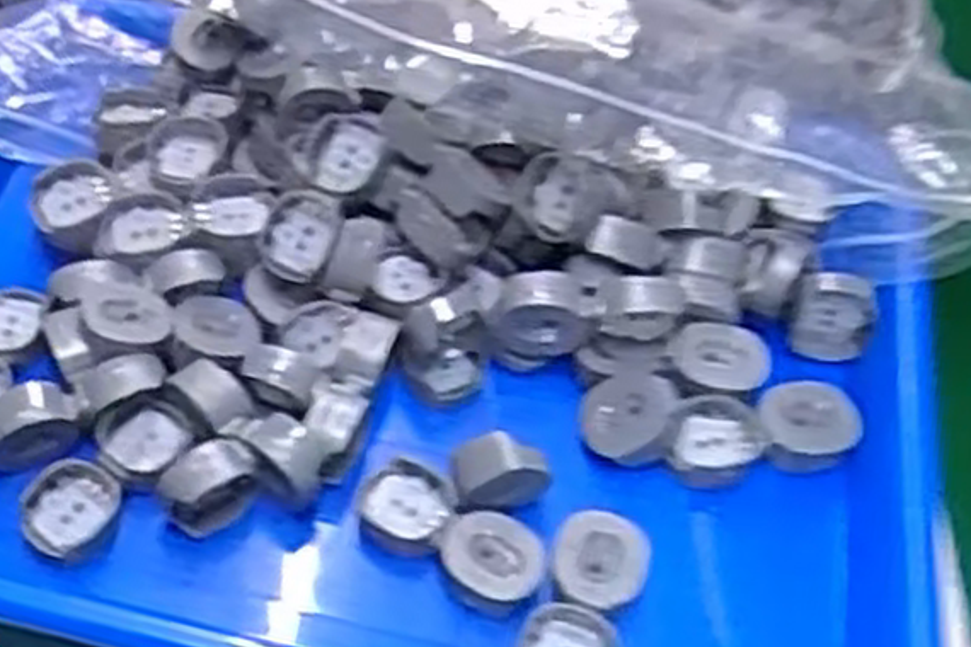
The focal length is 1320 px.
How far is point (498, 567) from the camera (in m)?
0.370
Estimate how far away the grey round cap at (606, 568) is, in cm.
37.2
